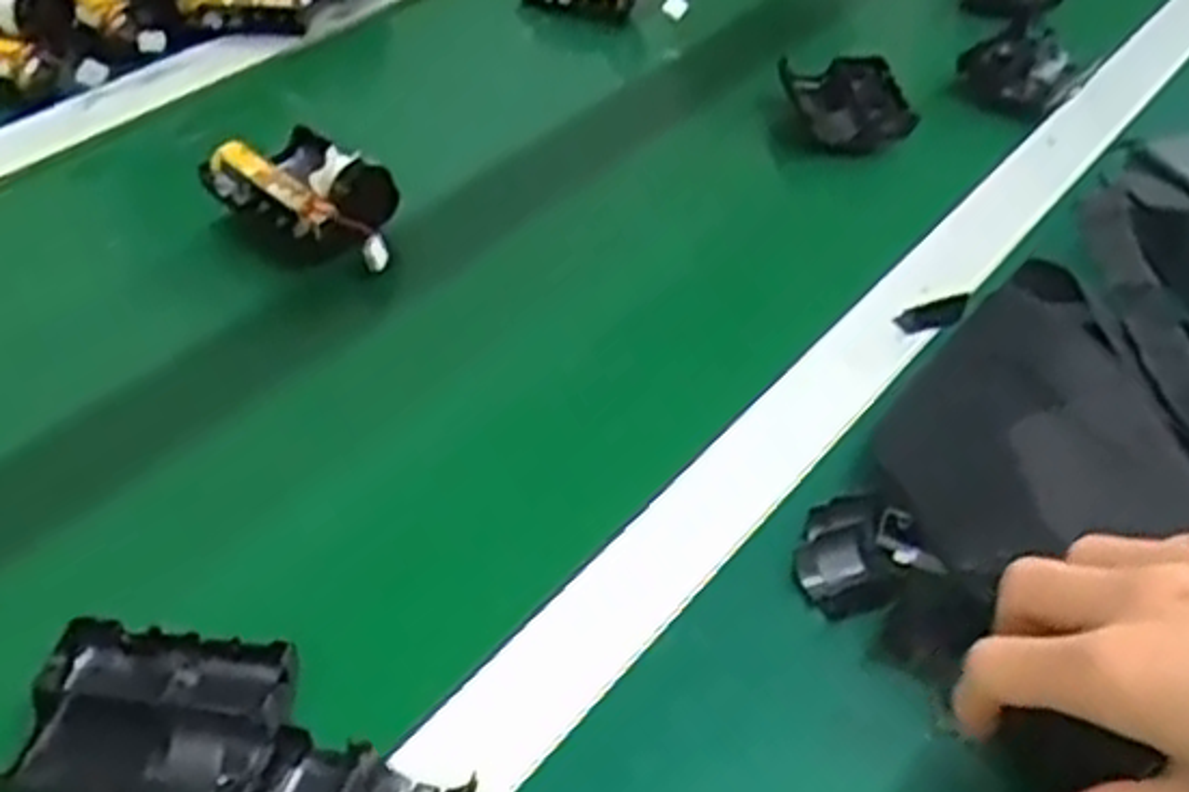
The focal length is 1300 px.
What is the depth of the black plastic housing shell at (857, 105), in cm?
76.7
